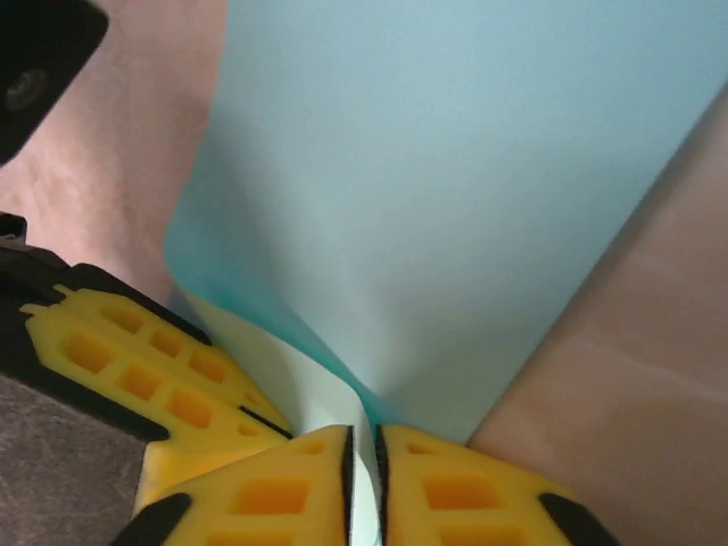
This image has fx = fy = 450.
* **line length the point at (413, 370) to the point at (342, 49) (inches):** 2.5
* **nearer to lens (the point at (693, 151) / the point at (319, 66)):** point at (693, 151)
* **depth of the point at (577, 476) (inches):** 2.8
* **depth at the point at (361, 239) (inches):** 3.5
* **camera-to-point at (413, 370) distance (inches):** 3.4
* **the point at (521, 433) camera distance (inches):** 3.0
